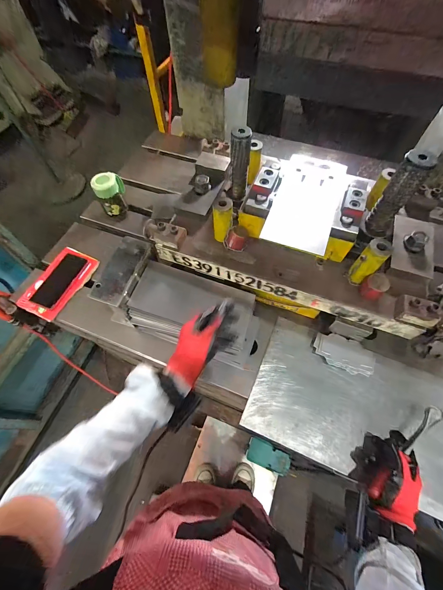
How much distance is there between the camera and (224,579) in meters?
0.208

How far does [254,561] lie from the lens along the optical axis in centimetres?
36.0

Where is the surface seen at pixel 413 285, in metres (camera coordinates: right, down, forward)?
(0.388, -0.019, 0.523)

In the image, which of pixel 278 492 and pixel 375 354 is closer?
pixel 375 354

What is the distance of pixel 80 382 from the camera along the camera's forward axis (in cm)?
156.2

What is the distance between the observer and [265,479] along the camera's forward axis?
1.152 m

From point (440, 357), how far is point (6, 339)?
1433 mm

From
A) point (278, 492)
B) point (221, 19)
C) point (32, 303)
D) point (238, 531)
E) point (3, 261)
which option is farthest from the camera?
point (278, 492)

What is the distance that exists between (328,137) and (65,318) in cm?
194.7

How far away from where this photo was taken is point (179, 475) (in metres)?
1.197

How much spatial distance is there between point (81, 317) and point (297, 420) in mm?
577

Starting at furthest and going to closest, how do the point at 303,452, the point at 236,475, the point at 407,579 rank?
the point at 236,475 > the point at 303,452 > the point at 407,579

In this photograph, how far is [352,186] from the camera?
1.749 ft

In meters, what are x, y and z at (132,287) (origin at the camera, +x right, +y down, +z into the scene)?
(-0.194, -0.016, 0.565)

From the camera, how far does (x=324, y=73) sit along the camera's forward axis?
0.307 m

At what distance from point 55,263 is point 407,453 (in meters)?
0.910

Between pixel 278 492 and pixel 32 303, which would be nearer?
pixel 32 303

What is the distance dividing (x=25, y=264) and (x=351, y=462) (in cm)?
118.9

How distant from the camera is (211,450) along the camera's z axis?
1.218m

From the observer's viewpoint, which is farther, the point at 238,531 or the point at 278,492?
the point at 278,492

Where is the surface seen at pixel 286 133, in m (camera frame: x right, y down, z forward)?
(0.491, -1.224, 1.964)

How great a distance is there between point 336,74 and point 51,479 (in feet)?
1.847

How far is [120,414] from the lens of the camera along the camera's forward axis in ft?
1.194
